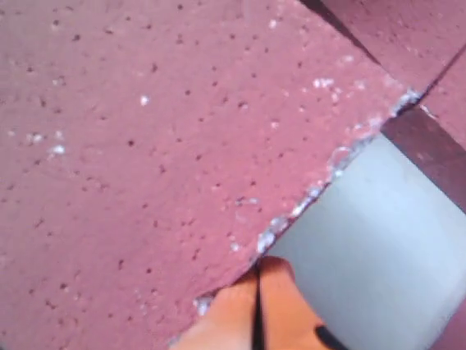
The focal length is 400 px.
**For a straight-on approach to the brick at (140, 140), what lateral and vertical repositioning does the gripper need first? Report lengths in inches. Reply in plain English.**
1.2 inches to the left and 1.8 inches up.

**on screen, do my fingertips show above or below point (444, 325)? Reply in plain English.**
In the picture, the fingertips are above point (444, 325).

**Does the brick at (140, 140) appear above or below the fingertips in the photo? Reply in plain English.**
In the photo, the brick at (140, 140) is above the fingertips.

